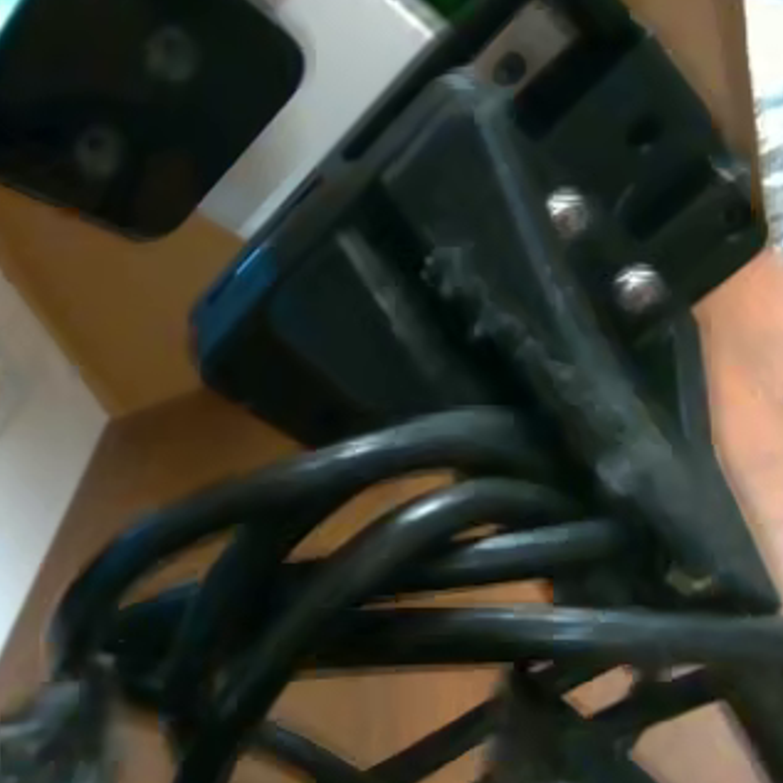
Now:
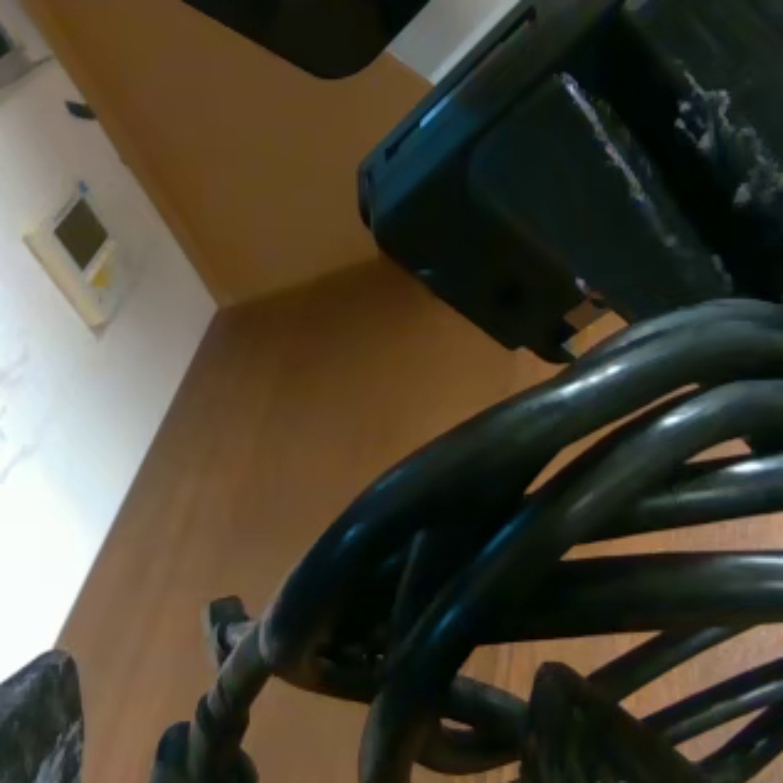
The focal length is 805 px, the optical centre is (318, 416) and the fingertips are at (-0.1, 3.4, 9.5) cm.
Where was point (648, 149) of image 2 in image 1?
[414, 293]
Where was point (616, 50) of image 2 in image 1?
[380, 212]
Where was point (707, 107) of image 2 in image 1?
[444, 261]
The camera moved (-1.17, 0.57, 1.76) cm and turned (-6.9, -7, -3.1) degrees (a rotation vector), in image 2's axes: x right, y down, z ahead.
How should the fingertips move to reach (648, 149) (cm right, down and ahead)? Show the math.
In image 1: (414, 293)
Lens distortion: small
With the camera's turn undone = (414, 293) rotated by (6.9, 7, 3.1) degrees = (529, 196)
Shift in x = 529 - 648 = -119 px
Pixels from centre = 529 - 318 = 211 px
Depth = (focal length * move right - pixels from centre * move ahead) / shift = (805 * (-1.17) - 211 * 1.76) / (-119) = (-941.85 - 371.36) / (-119) = -1313.21 / (-119) = 11.0 cm
Right of the camera = (x - centre x) * depth / focal length = (648 - 318) * 11.0 / 805 = 4.5 cm
Down from the camera = (y - centre y) * depth / focal length = (149 - 416) * 11.0 / 805 = -3.6 cm
Offset = (right, down, depth) - fingertips = (4.5, -3.6, 11.0) - (-0.1, 3.4, 9.5) = (4.6, -7.0, 1.5) cm
Between the fingers? no
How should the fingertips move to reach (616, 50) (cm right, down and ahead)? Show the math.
In image 1: (380, 212)
Lens distortion: small
With the camera's turn undone = (380, 212) rotated by (6.9, 7, 3.1) degrees = (499, 107)
Shift in x = 499 - 616 = -117 px
Pixels from centre = 499 - 318 = 181 px
Depth = (focal length * move right - pixels from centre * move ahead) / shift = (805 * (-1.17) - 181 * 1.76) / (-117) = (-941.85 - 318.56) / (-117) = -1260.41 / (-117) = 10.8 cm
Right of the camera = (x - centre x) * depth / focal length = (616 - 318) * 10.8 / 805 = 4.0 cm
Down from the camera = (y - centre y) * depth / focal length = (50 - 416) * 10.8 / 805 = -4.9 cm
Offset = (right, down, depth) - fingertips = (4.0, -4.9, 10.8) - (-0.1, 3.4, 9.5) = (4.1, -8.3, 1.3) cm
Between the fingers? no
